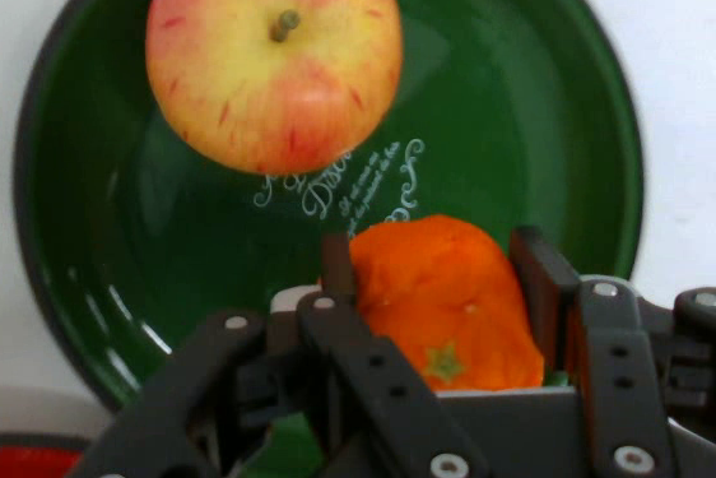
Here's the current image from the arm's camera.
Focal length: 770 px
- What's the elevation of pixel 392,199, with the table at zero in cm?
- around 0.0 cm
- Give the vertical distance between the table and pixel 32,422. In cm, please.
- around 0.0 cm
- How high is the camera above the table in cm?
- around 29.9 cm
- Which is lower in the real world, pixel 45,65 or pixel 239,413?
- pixel 45,65
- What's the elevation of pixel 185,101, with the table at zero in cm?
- around 6.5 cm
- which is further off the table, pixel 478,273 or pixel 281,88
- pixel 478,273
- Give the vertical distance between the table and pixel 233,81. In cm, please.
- around 7.1 cm
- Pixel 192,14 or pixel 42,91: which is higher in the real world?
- pixel 192,14
